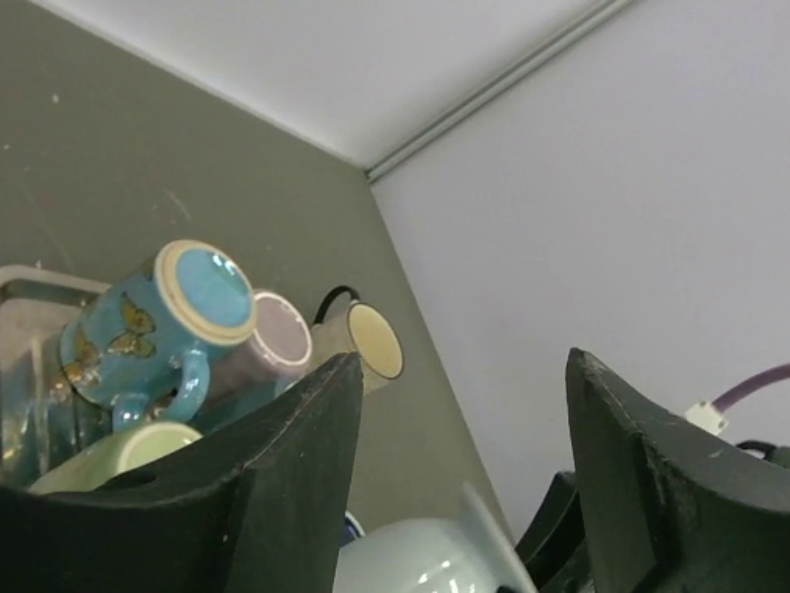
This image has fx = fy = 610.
If the robot shifts sideways to the camera's left, does it go away from or toward the tray near 32,420?
=> toward
Going to the mug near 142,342 and then back again, does the gripper move rightward first, in the camera's view?
=> no
